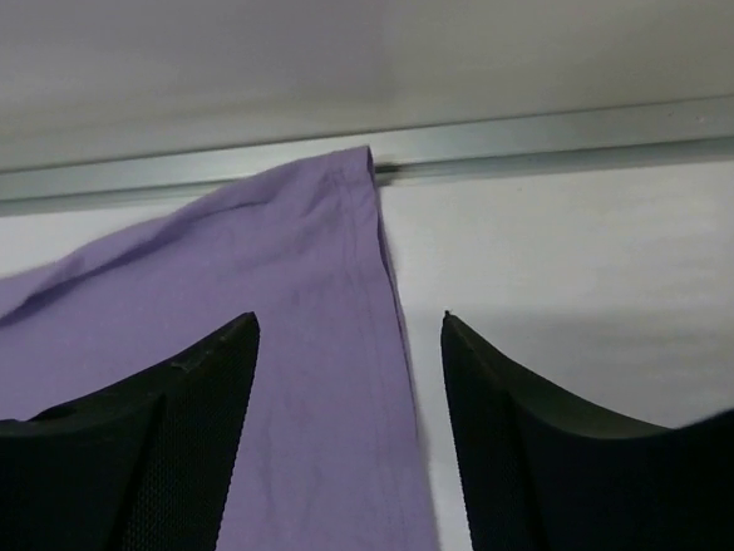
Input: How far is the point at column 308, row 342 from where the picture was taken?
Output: 10.0 inches
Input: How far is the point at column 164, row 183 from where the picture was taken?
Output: 12.3 inches
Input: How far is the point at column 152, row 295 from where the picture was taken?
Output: 11.3 inches
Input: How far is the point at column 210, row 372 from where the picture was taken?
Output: 4.3 inches
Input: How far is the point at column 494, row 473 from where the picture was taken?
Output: 3.6 inches
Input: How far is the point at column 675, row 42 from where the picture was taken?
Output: 7.7 inches
